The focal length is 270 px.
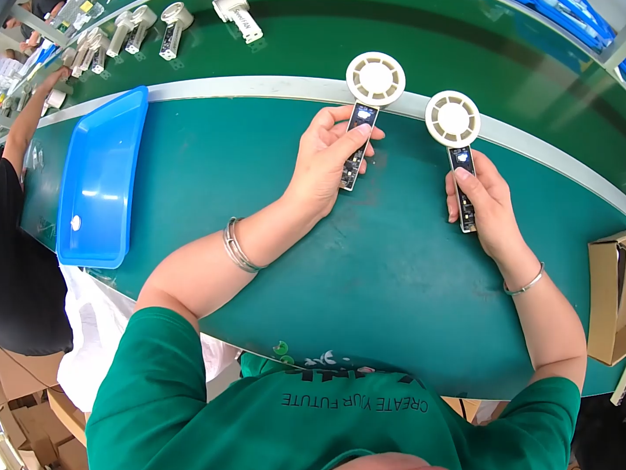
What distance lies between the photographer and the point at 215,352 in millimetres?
779

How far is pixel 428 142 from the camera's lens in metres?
0.314

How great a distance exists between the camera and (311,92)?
34.1 cm

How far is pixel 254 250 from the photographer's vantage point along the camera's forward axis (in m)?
0.284

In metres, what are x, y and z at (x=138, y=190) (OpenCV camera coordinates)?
(-0.292, -0.078, 0.379)

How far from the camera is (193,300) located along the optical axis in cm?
27.9

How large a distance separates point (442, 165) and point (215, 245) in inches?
11.63

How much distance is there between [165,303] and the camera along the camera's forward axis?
26.2 centimetres

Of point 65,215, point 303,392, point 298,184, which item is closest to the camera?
point 303,392

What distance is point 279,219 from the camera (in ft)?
0.908

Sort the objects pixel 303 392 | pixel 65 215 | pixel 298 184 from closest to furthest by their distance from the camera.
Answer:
pixel 303 392
pixel 298 184
pixel 65 215

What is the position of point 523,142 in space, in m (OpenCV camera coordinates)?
(0.306, -0.136, 0.283)

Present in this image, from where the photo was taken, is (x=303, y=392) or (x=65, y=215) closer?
(x=303, y=392)

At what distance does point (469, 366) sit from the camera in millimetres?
279

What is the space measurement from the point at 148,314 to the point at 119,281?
20.8cm

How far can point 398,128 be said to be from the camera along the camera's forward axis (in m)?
0.318

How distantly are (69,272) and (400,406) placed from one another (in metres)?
0.698

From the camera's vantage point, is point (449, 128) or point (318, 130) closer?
point (449, 128)

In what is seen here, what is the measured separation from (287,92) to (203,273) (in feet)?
0.899

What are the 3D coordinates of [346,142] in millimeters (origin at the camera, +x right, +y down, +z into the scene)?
(33, -90, 249)

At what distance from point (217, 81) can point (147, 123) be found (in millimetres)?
152

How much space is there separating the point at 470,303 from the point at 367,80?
28.3cm
